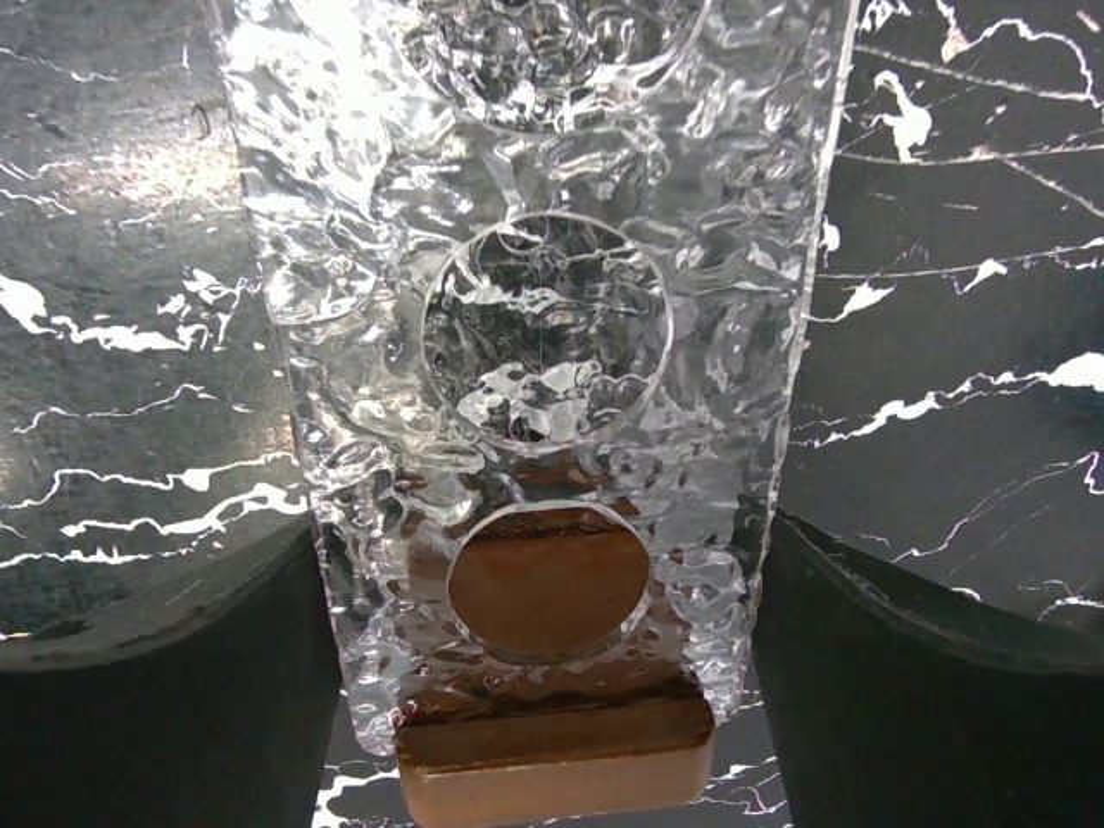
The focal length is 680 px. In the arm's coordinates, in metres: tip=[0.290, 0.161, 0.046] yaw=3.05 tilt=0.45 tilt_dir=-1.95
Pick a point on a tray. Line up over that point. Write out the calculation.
Tray: at (533, 344)
Going straight down, the gripper lands at: (550, 509)
Offset right in the picture ~ -0.006 m
Offset up in the picture ~ 0.052 m
Picture right, in the arm's axes = (cos(yaw), sin(yaw)) = (cos(3.05), sin(3.05)) = (-0.996, 0.091)
Picture up, in the arm's axes = (-sin(yaw), cos(yaw)) = (-0.091, -0.996)
Move = offset right * picture right + offset up * picture up = -0.006 * (-0.996, 0.091) + 0.052 * (-0.091, -0.996) = (0.001, -0.052) m
Target = tip + move = (0.290, 0.161) + (0.001, -0.052) = (0.291, 0.109) m
Distance to move = sqrt(0.001**2 + (-0.052)**2) = 0.052 m
Lined up to begin with (within 0.02 m)? 0.052 >= 0.02, so no
